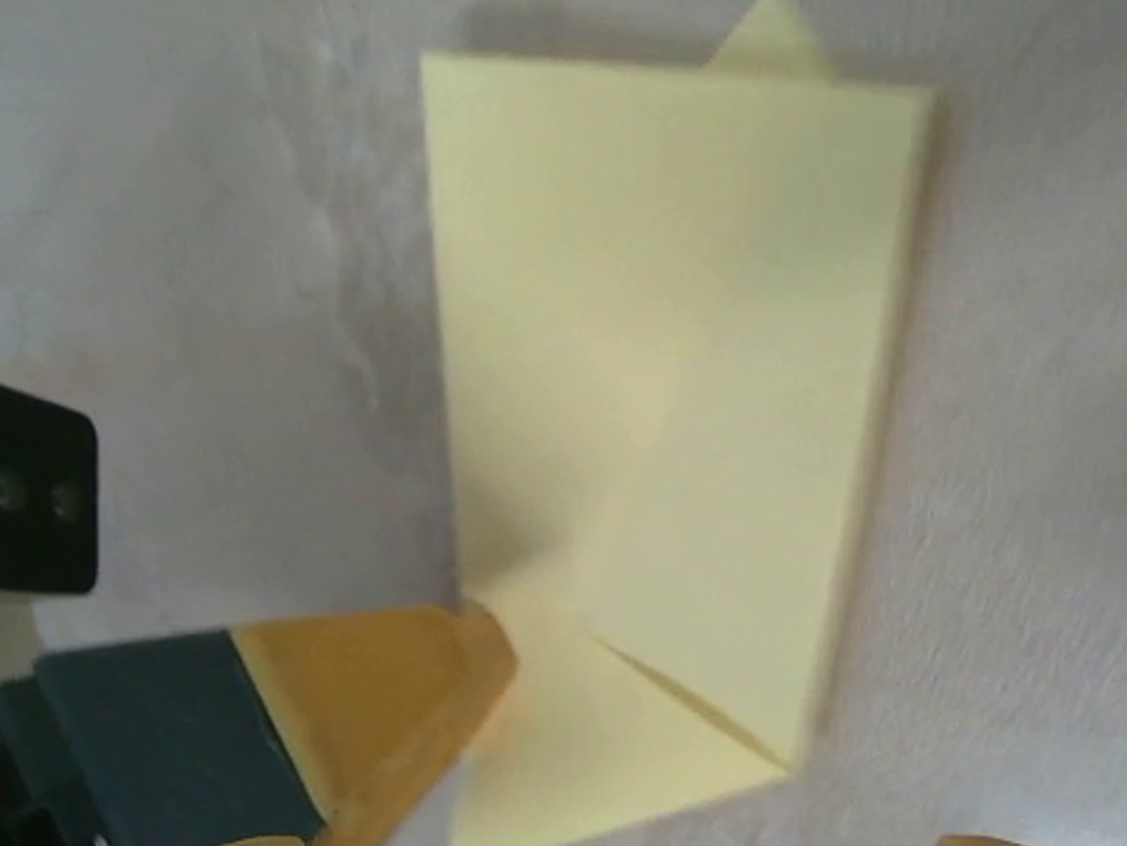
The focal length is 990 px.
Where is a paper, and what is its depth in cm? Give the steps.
Position in the image: (672, 356)
Endpoints: (678, 70), (705, 804)
Size in the image = √((705 − 678)² + (804 − 70)²) = 734 px
Real size ≈ 12.8 cm
Depth = focal length × real size ÷ size in the image = 990 × 12.8 ÷ 734 = 17.3 cm
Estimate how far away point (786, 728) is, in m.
0.168
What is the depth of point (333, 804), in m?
0.158
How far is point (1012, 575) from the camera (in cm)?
13.1
